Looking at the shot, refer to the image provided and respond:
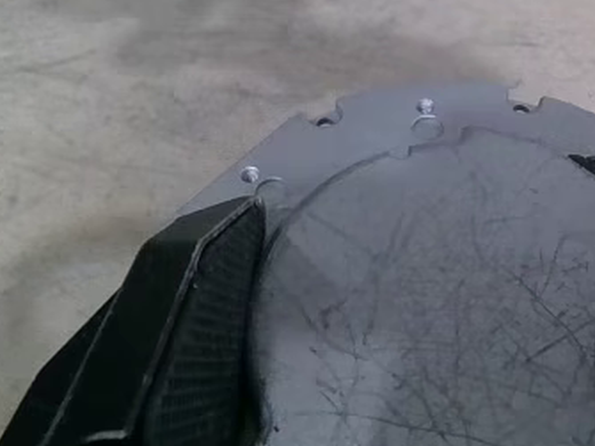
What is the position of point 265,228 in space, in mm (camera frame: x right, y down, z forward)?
(-4, 1, 104)

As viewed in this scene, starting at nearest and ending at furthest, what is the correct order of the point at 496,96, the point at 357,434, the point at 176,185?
the point at 357,434 < the point at 496,96 < the point at 176,185

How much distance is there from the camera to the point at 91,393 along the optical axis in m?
0.065

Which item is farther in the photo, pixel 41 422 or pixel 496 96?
pixel 496 96

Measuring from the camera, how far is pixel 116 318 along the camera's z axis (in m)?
0.071

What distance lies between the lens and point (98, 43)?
6.68 inches

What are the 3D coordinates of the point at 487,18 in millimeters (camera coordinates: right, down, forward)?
(48, -51, 169)

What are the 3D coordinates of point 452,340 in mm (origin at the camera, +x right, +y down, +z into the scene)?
(20, 15, 88)

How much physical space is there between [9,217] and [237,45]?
6.2cm

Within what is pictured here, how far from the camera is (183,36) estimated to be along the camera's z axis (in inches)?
6.64

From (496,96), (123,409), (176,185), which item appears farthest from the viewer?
(176,185)

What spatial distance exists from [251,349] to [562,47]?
4.53 inches

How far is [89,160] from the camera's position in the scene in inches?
5.97

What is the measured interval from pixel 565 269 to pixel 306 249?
3.6 cm

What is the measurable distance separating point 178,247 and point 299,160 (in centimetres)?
3.9

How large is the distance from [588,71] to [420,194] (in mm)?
82

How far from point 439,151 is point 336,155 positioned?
0.056 ft

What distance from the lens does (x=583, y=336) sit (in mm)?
86

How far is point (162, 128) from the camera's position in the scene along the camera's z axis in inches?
6.11

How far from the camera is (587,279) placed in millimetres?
91

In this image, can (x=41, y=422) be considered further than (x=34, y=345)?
No

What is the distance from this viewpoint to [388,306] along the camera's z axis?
0.092 meters

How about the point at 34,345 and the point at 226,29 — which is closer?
the point at 34,345
